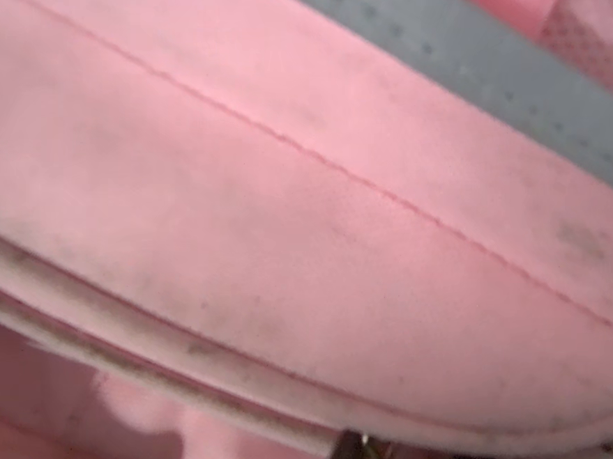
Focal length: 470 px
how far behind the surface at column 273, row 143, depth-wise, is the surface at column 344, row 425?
The gap is 20 mm.

